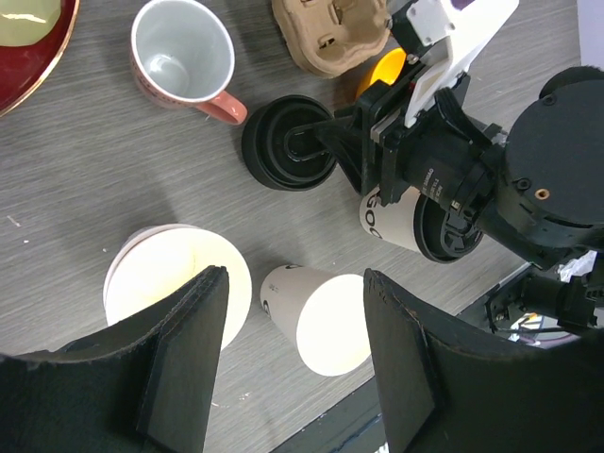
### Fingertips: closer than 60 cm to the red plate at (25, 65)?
Yes

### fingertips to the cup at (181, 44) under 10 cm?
No

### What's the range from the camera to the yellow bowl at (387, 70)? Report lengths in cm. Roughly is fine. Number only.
39

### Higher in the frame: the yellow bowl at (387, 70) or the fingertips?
The yellow bowl at (387, 70)

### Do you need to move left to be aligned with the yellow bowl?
No

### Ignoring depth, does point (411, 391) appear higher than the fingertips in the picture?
No

